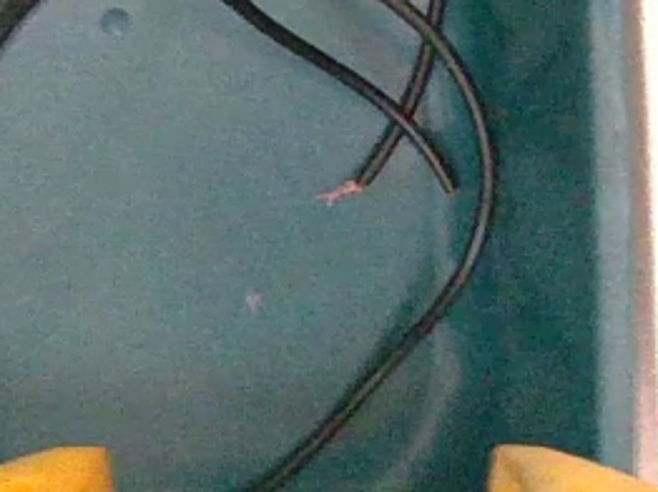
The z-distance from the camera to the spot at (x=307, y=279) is 206 millimeters.
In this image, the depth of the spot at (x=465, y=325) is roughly 201 millimeters.
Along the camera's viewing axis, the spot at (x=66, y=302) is 205 millimeters out.
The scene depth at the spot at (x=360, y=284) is 206 millimeters.
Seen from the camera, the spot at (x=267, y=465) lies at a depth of 212 millimeters.
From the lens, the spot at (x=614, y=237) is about 144 millimeters away.
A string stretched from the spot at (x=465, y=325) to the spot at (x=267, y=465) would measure 51 millimeters.
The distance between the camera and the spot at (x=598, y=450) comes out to 150 millimeters.
